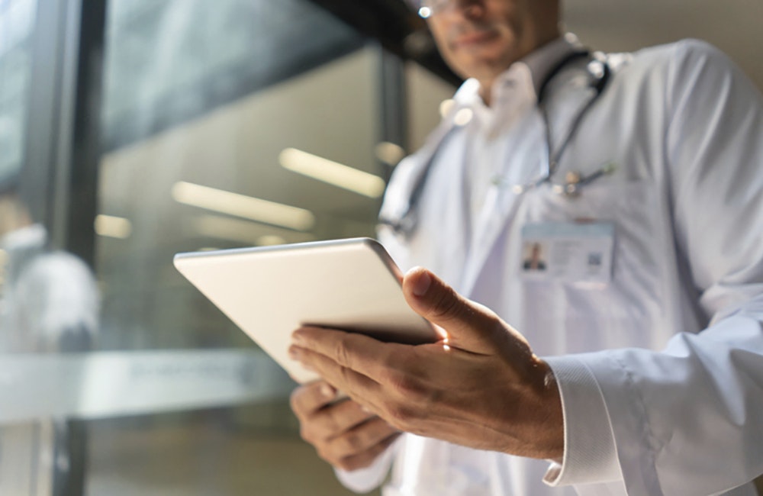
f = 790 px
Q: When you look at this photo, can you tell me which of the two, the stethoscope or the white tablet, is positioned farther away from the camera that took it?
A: the stethoscope
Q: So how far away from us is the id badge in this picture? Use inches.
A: approx. 29.7 inches
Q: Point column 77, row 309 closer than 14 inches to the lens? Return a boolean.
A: false
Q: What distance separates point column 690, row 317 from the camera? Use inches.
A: approx. 28.4 inches
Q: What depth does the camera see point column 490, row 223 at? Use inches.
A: approx. 31.9 inches
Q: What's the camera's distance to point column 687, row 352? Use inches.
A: approx. 23.4 inches
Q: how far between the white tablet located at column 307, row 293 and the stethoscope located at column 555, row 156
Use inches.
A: approx. 13.6 inches
